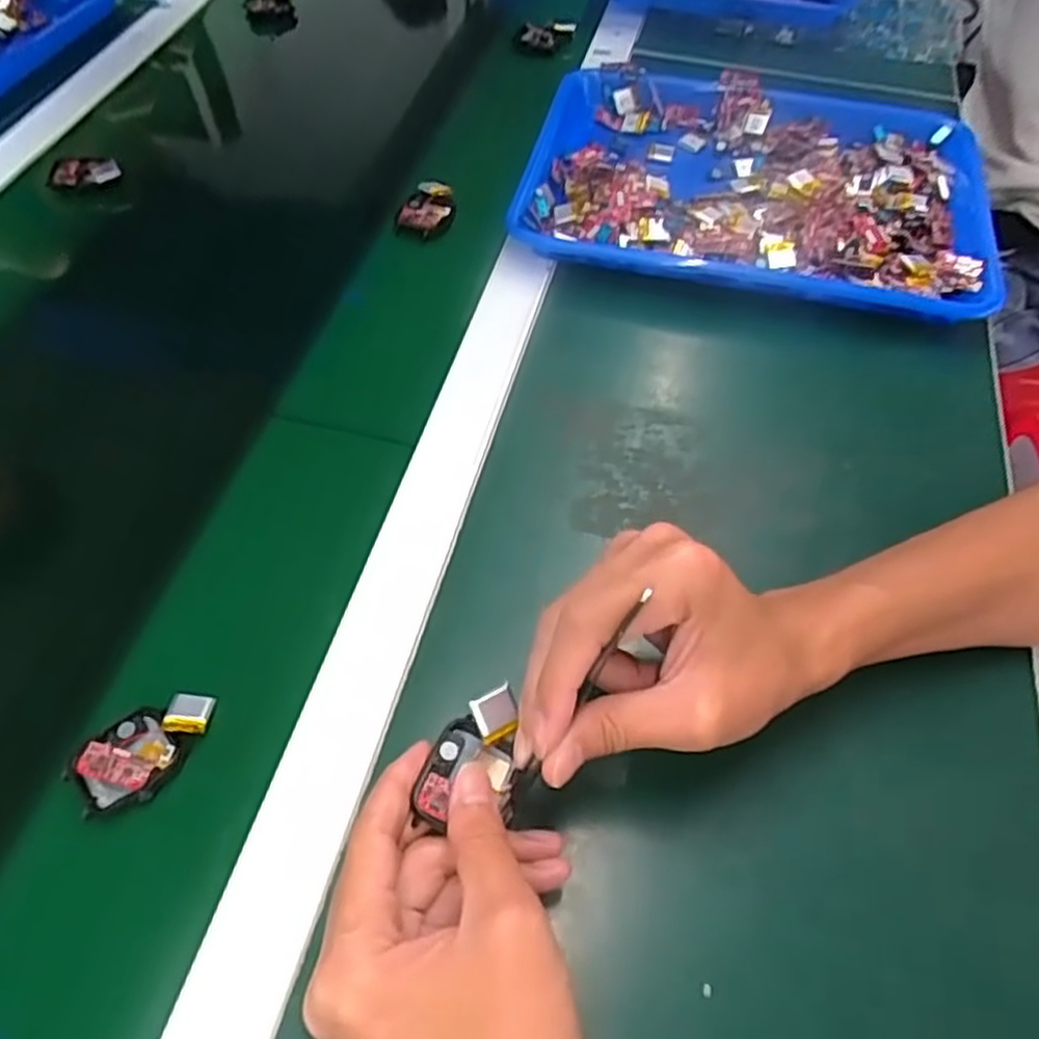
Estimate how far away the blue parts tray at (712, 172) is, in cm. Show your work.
Endpoints: (508, 206), (1006, 284)
True size ≈ 39.0 cm
Size in pixels = √((1006 − 508)² + (284 − 206)²) = 504 px
Focal length ≈ 790 px
Distance = focal length × true size ÷ size in pixels = 790 × 39.0 ÷ 504 = 61.1 cm
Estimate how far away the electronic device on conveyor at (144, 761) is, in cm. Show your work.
Endpoints: (78, 787), (217, 700)
True size ≈ 7.5 cm
Size in pixels = √((217 − 78)² + (787 − 700)²) = 164 px
Distance = focal length × true size ÷ size in pixels = 790 × 7.5 ÷ 164 = 36.1 cm
